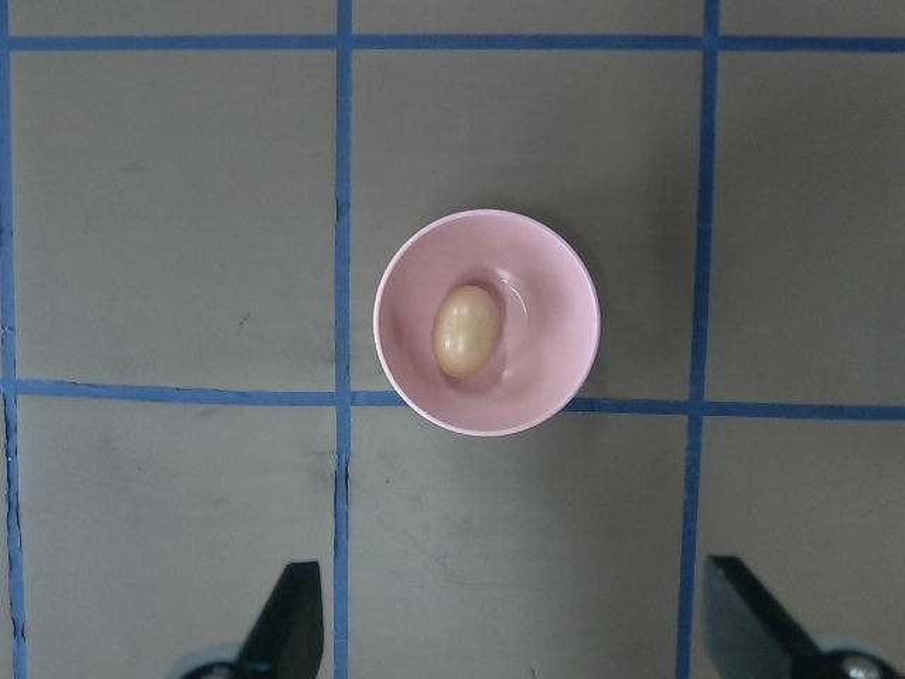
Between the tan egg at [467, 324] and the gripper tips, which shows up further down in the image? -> The gripper tips.
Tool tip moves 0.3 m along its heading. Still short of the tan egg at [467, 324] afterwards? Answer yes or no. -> No.
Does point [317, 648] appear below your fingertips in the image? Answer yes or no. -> Yes.
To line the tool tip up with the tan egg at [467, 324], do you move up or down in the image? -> Up.
